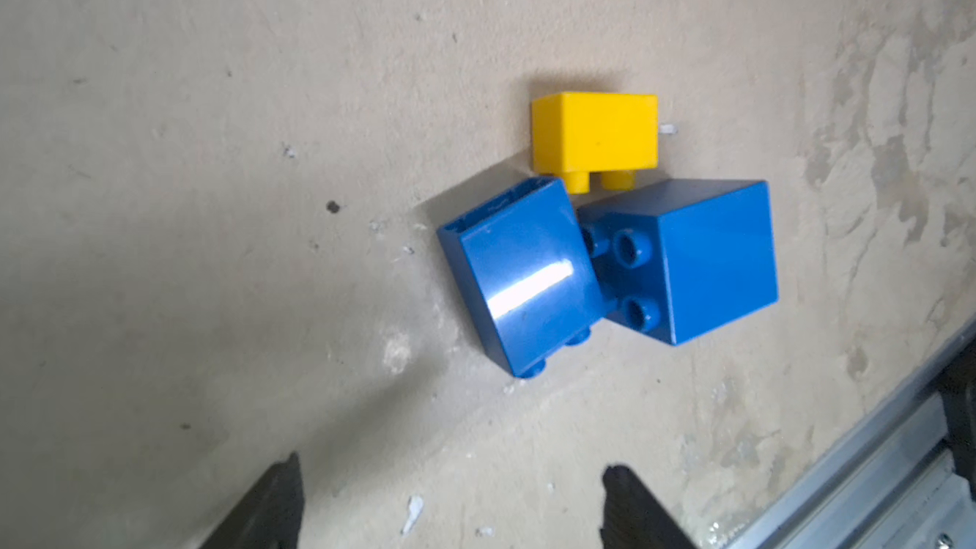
Measuring in pixels up from the bottom edge of the photo, is the blue lego seen at x=680, y=248 at a lesser height than the yellow brick seen at x=592, y=129? yes
With y measured downward from the top of the image, whose center has the higher y number, the yellow brick seen at x=592, y=129 or the blue lego seen at x=680, y=248? the blue lego
